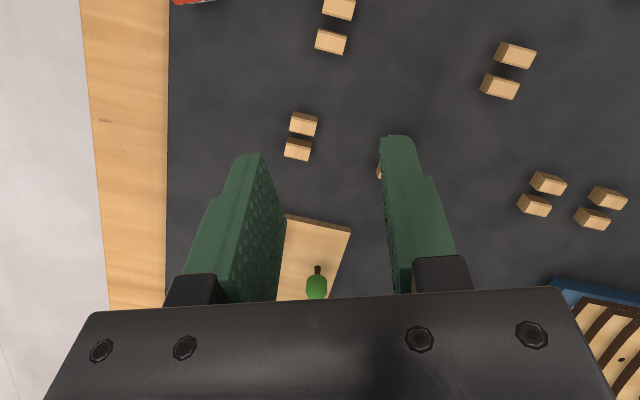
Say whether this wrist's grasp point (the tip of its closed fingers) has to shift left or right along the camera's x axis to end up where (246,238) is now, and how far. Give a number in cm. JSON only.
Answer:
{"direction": "left", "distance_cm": 2.4}

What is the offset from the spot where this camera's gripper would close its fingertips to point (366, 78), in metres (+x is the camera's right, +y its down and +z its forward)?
(0.032, -0.086, 0.131)

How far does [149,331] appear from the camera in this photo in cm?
6.9

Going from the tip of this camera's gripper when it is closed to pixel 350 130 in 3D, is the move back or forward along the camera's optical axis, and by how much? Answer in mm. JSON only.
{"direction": "forward", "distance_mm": 153}

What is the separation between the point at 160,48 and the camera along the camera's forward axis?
266 millimetres

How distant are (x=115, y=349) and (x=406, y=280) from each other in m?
0.063

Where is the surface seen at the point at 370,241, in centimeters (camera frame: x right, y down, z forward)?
(4.9, 4.1, 34.0)

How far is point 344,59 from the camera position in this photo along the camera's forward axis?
25.6 cm

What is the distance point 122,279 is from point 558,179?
1.465ft

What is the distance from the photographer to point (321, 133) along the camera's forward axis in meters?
0.286

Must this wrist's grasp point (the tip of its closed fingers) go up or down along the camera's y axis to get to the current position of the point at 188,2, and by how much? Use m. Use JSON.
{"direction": "up", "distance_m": 0.118}

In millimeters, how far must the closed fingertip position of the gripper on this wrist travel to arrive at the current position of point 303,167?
173

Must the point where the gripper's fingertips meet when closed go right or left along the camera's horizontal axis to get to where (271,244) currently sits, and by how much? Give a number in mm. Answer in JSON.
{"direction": "left", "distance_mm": 20}

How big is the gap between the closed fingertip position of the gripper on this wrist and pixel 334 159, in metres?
0.169

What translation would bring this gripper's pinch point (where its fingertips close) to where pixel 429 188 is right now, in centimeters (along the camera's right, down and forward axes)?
(2.6, 0.3, -3.8)

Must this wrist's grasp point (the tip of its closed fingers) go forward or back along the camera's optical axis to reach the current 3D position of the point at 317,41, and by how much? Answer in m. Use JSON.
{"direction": "forward", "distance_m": 0.106}

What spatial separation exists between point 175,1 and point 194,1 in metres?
0.011

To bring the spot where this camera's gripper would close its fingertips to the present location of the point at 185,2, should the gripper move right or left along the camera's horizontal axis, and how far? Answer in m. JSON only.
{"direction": "left", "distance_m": 0.087}

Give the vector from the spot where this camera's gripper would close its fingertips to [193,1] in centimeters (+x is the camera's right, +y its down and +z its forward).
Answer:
(-8.2, -11.8, 8.5)

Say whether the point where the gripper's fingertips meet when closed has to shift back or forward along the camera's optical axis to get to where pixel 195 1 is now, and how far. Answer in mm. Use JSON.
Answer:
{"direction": "forward", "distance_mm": 85}
